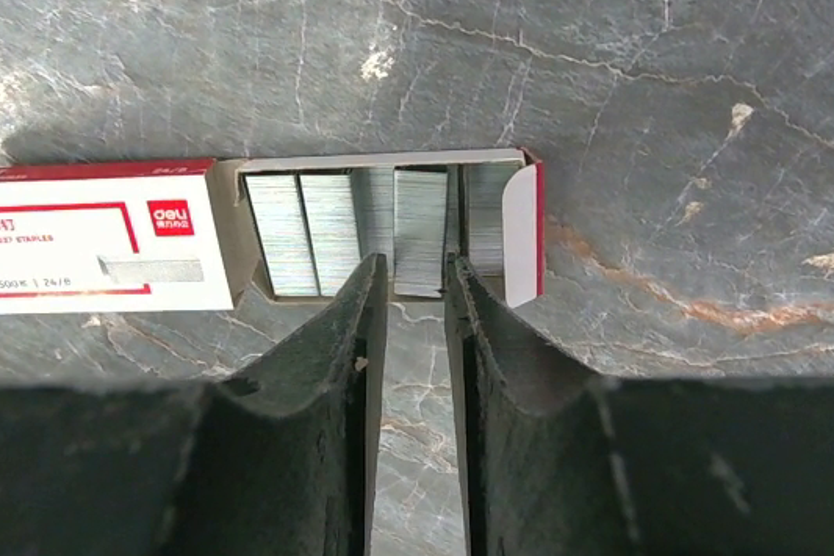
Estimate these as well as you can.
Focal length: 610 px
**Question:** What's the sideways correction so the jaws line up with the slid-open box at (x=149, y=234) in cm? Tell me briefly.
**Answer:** Probably 6.5 cm left.

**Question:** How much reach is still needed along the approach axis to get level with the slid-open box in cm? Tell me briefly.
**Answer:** 0.8 cm ahead.

